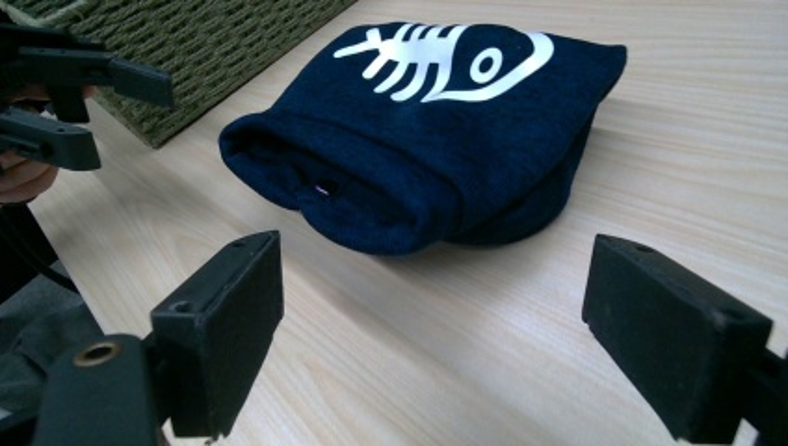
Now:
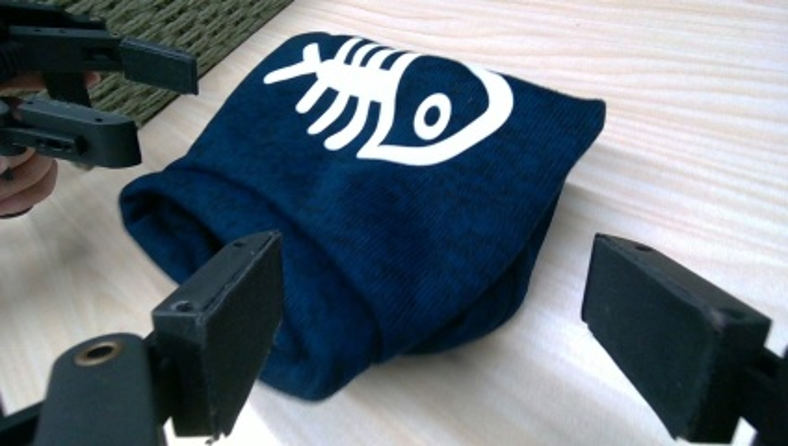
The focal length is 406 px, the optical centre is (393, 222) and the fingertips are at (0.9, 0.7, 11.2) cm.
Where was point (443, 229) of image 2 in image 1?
[502, 140]
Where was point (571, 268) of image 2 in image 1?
[603, 184]
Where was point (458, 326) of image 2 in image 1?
[519, 207]
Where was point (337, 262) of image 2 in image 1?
[421, 157]
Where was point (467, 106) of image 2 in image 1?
[516, 53]
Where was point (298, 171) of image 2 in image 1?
[373, 112]
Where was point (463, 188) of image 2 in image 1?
[517, 110]
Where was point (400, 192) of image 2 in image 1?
[464, 116]
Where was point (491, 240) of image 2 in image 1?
[544, 139]
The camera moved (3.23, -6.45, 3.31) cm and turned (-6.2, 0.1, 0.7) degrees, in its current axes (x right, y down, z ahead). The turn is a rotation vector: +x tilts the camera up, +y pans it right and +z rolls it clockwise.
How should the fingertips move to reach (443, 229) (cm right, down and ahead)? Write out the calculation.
Match in image 1: (502, 140)
Lens distortion: small
With the camera's turn undone = (502, 140) rotated by (6.2, -0.1, -0.7) degrees = (503, 92)
Disparity in y = 92 - 229 = -137 px
Pixels from centre = 92 - 222 = -130 px
Depth = (focal length · move down - pixels from centre · move ahead) / disparity = (406 · (-6.45) - (-130) · 3.31) / (-137) = (-2618.7 - (-430.3)) / (-137) = -2188.4 / (-137) = 16.0 cm
Right of the camera = (x - centre x) · depth / focal length = (443 - 393) · 16.0 / 406 = 2.0 cm
Down from the camera = (y - centre y) · depth / focal length = (229 - 222) · 16.0 / 406 = 0.3 cm
Offset = (right, down, depth) - fingertips = (2.0, 0.3, 16.0) - (0.9, 0.7, 11.2) = (1.1, -0.4, 4.8) cm
Between the fingers? no
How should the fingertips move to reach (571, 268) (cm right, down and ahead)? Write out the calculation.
Match in image 1: (603, 184)
Lens distortion: small
With the camera's turn undone = (603, 184) rotated by (6.2, -0.1, -0.7) degrees = (605, 136)
Disparity in y = 136 - 268 = -132 px
Pixels from centre = 136 - 222 = -86 px
Depth = (focal length · move down - pixels from centre · move ahead) / disparity = (406 · (-6.45) - (-86) · 3.31) / (-132) = (-2618.7 - (-284.66)) / (-132) = -2334.04 / (-132) = 17.7 cm
Right of the camera = (x - centre x) · depth / focal length = (571 - 393) · 17.7 / 406 = 7.8 cm
Down from the camera = (y - centre y) · depth / focal length = (268 - 222) · 17.7 / 406 = 2.0 cm
Offset = (right, down, depth) - fingertips = (7.8, 2.0, 17.7) - (0.9, 0.7, 11.2) = (6.9, 1.3, 6.5) cm
Between the fingers? no
